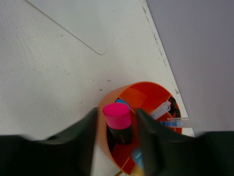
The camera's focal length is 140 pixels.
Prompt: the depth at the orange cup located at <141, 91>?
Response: 300 millimeters.

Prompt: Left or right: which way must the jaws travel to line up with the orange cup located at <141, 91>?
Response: Right.

